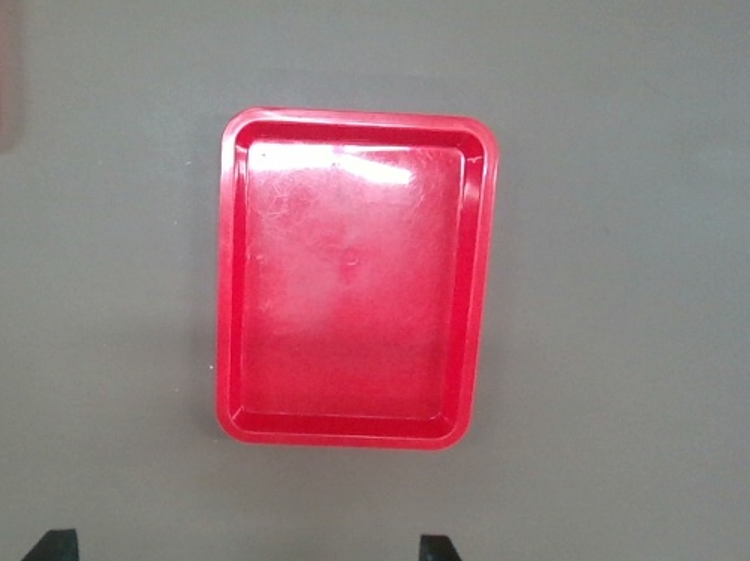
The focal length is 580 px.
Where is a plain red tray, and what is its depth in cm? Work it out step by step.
Location: (357, 214)
Edge pixels: (347, 444), (361, 113)
Size in the image = √((361 - 347)² + (444 - 113)²) = 331 px
Actual size ≈ 32.9 cm
Distance = focal length · actual size / size in the image = 580 · 32.9 / 331 = 57.6 cm
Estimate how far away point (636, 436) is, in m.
0.636
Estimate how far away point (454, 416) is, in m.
0.595
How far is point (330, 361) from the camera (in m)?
0.614
